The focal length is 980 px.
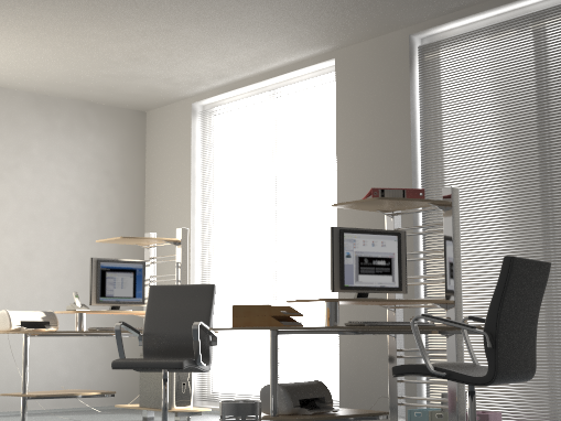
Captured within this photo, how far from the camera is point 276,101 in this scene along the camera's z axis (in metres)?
8.76

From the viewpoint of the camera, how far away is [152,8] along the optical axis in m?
6.90

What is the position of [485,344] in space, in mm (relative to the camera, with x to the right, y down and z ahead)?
(947, 619, 4521)

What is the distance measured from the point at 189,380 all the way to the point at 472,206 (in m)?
2.53

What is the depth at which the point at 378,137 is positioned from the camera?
24.6ft

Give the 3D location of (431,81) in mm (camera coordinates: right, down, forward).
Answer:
(1116, -957, 7227)

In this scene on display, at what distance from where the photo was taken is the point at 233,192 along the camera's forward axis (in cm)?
899

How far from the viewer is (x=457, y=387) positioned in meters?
5.67

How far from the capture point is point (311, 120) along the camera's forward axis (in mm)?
8195

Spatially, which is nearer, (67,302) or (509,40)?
(509,40)

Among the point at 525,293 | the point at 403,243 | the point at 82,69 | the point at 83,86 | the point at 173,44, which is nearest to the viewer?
the point at 525,293

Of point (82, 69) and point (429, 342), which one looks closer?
point (429, 342)

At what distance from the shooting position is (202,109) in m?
9.53

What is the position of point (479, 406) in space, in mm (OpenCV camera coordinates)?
(1357, 1331, 6660)

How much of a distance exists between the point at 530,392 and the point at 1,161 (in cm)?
520

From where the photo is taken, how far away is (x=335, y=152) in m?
8.12

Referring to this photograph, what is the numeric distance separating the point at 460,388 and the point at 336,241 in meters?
1.12

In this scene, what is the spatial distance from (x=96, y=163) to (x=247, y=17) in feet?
10.2

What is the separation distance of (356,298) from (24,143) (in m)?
4.63

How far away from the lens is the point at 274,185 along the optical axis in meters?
8.66

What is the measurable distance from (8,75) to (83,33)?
1492 millimetres

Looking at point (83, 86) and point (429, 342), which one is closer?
point (429, 342)

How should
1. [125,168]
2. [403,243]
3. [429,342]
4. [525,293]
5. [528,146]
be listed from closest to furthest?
[525,293]
[403,243]
[528,146]
[429,342]
[125,168]
